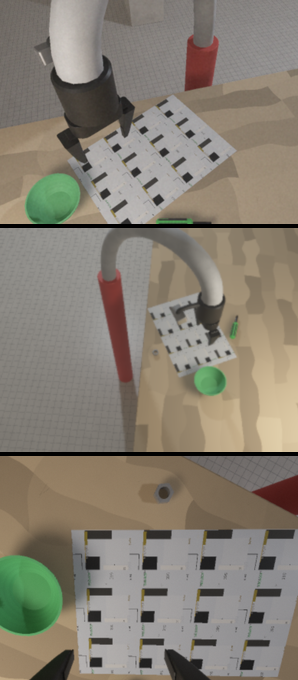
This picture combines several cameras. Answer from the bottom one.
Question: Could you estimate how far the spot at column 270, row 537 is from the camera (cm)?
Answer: 27.8 cm

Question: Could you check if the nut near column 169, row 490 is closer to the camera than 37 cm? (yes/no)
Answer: Yes

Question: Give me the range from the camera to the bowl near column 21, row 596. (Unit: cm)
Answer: 23.6 cm

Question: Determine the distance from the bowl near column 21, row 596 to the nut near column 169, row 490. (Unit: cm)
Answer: 23.0 cm

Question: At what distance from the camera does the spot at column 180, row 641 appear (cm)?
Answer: 28.2 cm

